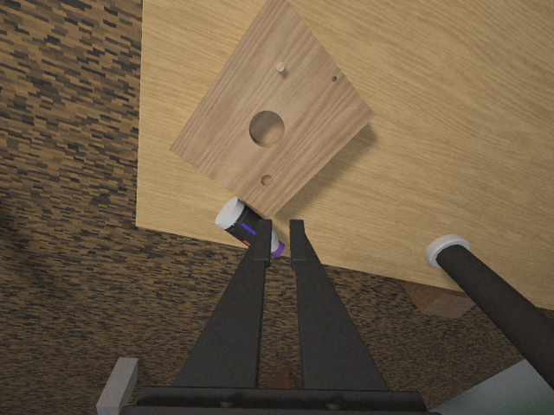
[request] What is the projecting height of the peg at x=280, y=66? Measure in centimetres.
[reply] 0.7
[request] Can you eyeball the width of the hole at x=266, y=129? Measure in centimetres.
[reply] 4.8
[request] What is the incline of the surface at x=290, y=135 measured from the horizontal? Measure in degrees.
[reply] 0
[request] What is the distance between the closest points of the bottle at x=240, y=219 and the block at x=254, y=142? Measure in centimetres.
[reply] 1.1
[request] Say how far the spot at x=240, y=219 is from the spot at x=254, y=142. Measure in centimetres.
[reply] 12.3
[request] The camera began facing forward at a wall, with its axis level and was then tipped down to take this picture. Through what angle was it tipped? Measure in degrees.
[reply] 58
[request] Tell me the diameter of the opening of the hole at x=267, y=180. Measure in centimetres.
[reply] 1.9
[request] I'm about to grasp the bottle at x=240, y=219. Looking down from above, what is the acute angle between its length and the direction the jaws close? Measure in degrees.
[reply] 47
